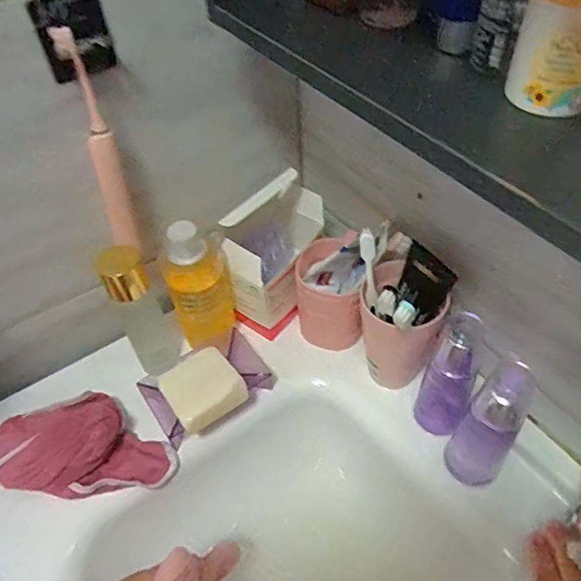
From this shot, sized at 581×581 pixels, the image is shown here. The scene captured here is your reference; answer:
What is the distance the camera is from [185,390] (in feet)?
1.776

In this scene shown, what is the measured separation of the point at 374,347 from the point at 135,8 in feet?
1.238

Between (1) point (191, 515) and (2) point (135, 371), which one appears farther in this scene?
(2) point (135, 371)

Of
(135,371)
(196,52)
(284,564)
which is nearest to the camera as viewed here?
(196,52)

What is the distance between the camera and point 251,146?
1.974 ft

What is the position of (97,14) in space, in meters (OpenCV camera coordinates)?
(-0.157, -0.224, 0.423)

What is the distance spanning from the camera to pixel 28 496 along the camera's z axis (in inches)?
19.44

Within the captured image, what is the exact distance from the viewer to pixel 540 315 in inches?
17.99

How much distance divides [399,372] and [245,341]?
17.8 centimetres

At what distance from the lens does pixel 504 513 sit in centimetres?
52.2

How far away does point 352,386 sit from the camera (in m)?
0.593

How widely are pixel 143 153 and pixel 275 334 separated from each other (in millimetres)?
254

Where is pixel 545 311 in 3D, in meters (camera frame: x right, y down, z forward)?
(0.222, 0.018, 0.454)

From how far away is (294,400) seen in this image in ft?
1.922

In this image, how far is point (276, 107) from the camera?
0.587 meters

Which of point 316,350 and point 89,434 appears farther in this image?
point 316,350

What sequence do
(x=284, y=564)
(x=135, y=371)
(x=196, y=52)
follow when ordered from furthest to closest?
(x=135, y=371) → (x=284, y=564) → (x=196, y=52)

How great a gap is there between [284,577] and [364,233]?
368mm

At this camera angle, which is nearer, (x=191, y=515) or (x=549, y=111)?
(x=549, y=111)

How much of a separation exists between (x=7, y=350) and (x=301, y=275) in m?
0.336

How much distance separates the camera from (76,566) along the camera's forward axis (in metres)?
0.490

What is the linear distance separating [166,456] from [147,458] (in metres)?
0.019

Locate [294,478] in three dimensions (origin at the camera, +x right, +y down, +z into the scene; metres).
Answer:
(0.005, 0.209, 0.578)
